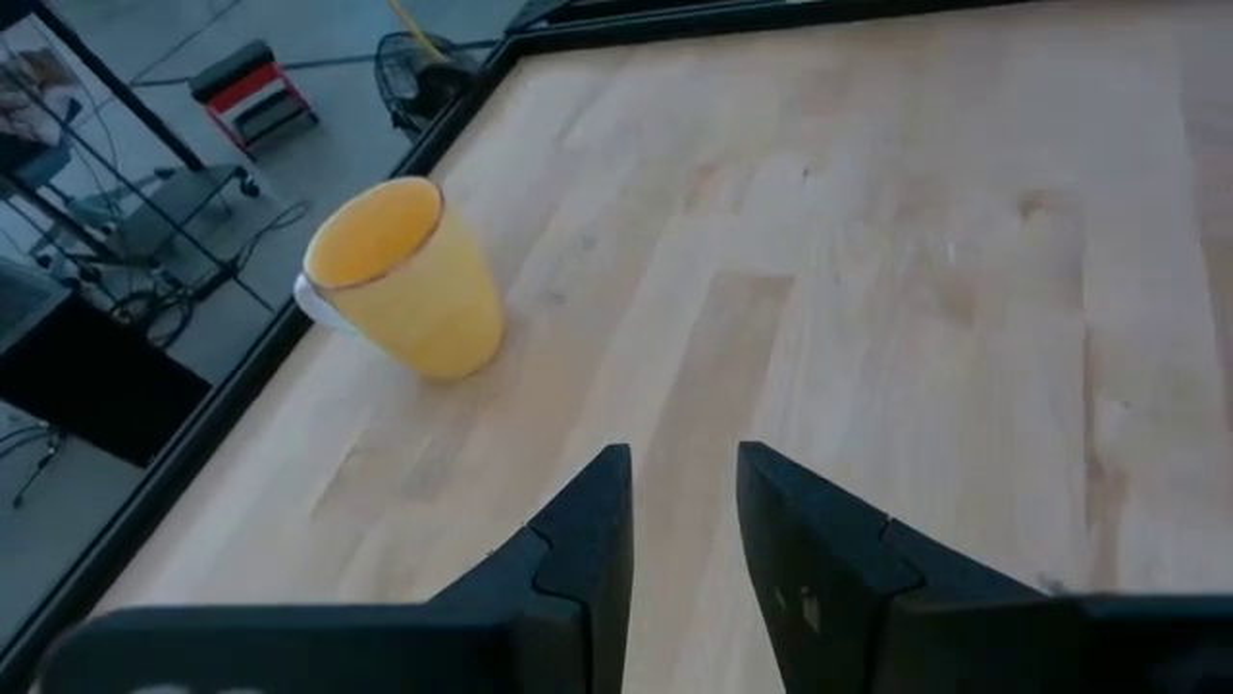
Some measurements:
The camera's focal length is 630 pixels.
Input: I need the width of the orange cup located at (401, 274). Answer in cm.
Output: 11.3
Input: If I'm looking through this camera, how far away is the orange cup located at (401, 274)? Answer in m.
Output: 0.312
